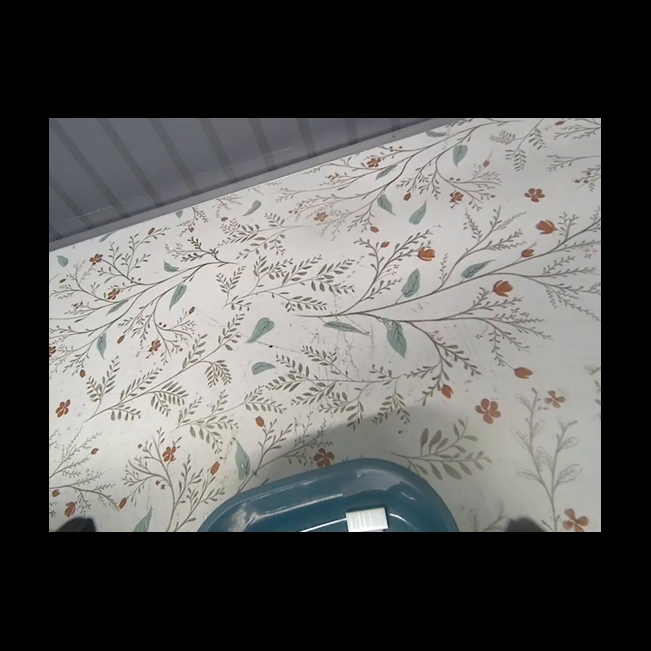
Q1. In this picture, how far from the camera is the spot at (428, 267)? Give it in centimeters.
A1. 39.3 centimetres

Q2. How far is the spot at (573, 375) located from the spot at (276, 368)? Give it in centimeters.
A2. 23.4 centimetres

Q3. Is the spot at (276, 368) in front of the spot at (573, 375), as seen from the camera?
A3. no

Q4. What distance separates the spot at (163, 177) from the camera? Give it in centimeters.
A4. 54.0 centimetres

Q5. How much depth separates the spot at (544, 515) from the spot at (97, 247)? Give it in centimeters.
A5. 24.9 centimetres

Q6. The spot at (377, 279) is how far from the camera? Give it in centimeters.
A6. 40.0 centimetres

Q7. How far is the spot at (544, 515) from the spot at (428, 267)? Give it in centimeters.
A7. 20.5 centimetres

